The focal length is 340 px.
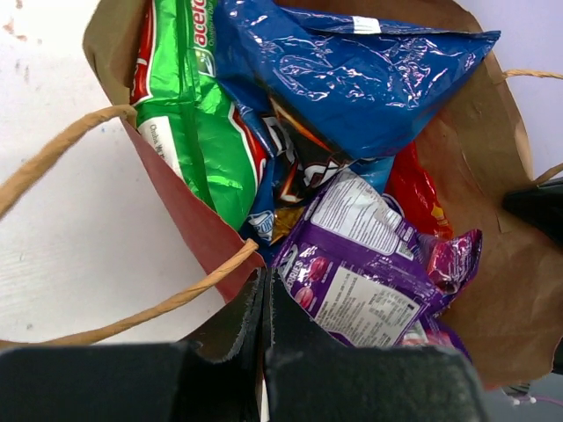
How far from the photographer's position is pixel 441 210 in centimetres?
29.7

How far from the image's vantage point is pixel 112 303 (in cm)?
32.3

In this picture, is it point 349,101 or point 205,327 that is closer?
point 205,327

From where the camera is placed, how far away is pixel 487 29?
0.75 meters

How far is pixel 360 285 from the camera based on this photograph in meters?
0.22

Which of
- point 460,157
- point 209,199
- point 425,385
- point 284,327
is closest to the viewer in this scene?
point 425,385

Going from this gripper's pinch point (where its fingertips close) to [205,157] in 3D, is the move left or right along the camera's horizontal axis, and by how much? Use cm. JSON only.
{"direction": "left", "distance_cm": 3.5}

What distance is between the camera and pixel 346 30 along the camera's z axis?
0.631ft

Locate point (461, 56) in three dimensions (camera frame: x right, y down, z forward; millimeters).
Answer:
(107, -96, 208)

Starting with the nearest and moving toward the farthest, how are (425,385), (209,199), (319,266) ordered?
(425,385)
(209,199)
(319,266)

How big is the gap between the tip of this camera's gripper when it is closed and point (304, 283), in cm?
7.4

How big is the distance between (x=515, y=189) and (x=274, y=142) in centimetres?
18.1

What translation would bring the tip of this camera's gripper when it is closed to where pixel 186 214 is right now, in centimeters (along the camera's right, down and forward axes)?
(-4.4, -2.4, 3.1)

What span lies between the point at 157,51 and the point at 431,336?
24.3 cm

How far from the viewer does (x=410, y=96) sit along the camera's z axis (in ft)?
0.63

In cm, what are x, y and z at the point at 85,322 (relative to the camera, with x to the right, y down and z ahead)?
(-18.5, 9.9, 31.1)

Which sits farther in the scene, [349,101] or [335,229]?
[335,229]

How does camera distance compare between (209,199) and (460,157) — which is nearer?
(209,199)

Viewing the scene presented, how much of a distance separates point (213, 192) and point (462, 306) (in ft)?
0.73

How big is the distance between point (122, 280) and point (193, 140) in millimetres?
216

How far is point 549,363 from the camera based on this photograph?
0.762 feet

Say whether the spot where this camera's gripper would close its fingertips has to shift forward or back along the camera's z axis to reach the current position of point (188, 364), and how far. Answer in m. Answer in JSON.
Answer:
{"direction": "back", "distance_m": 0.114}

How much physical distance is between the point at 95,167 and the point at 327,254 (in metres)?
0.26

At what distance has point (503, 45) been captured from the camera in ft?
2.41

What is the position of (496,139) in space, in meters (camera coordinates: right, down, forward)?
(0.152, -0.054, 0.246)

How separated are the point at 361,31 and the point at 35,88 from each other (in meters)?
0.33

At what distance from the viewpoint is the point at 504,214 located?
0.858 ft
